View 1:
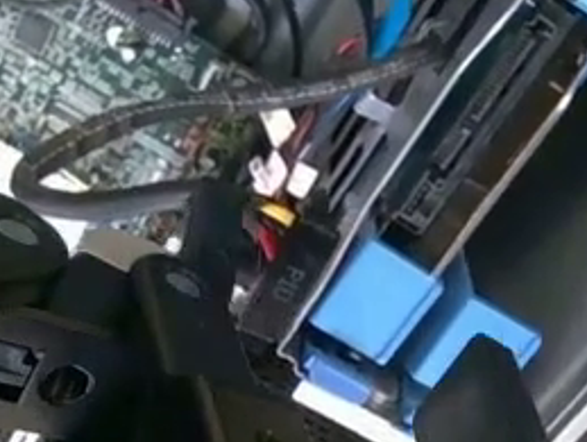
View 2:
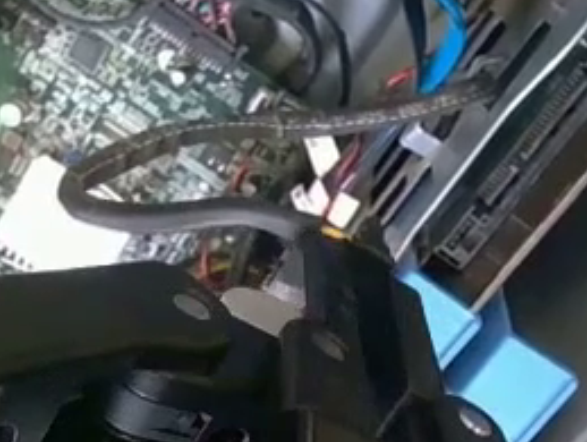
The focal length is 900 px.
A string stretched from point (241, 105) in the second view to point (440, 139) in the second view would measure 0.109 metres.
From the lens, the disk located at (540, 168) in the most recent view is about 0.199 metres away.
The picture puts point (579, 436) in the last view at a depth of 0.224 metres.
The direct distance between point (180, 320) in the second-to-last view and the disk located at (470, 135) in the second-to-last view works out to 0.113 metres.
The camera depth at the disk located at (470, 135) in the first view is 0.202 metres.
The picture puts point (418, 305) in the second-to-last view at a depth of 0.211 metres.
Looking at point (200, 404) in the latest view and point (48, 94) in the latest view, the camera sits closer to point (200, 404) in the latest view.
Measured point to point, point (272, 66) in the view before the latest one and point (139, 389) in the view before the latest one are 0.241 metres apart.
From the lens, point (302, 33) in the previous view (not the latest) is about 0.335 metres away.
